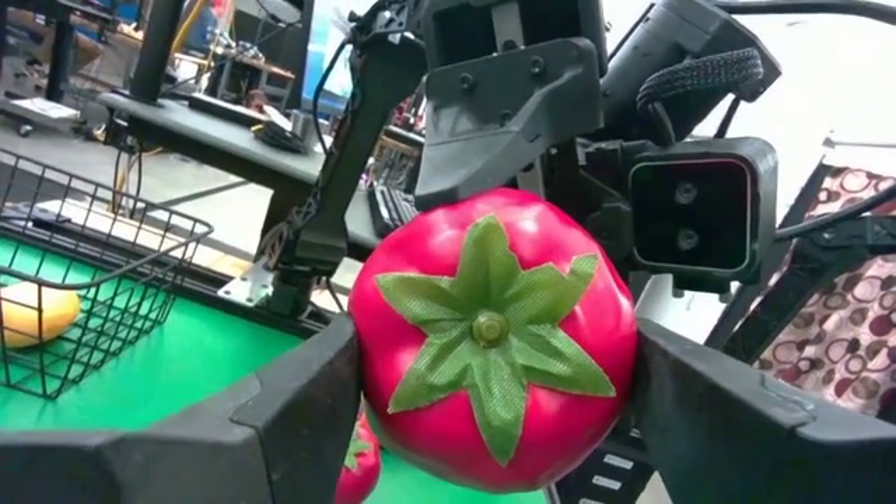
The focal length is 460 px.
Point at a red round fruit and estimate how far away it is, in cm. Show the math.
Pixel: (493, 308)
Endpoints: (362, 367), (635, 317)
Size in pixels = sqrt((635 - 362)^2 + (367 - 317)^2) = 278 px
Physical size ≈ 5.9 cm
Depth = focal length * physical size / size in pixels = 460 * 5.9 / 278 = 9.8 cm
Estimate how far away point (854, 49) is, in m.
2.96
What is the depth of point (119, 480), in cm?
3.9
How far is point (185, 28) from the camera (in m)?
0.92
